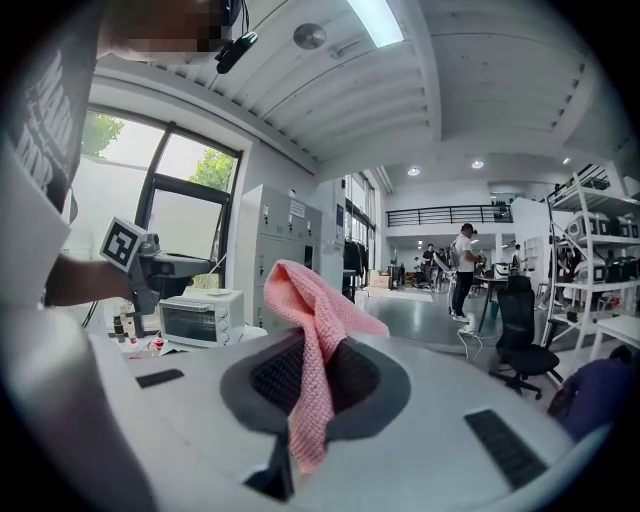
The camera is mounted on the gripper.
[request] Nearer to camera: the point at 419,149, or the point at 338,190?
[reply] The point at 419,149.
[request] Tell me how far into the scene the point at 444,315 sits, measured from the camera. Measure in centimeters.
[reply] 212 cm.
[request] When you look at this picture and think about how far things are from the camera, which would you say is nearer, the point at 436,315 or the point at 386,120?
[reply] The point at 386,120.
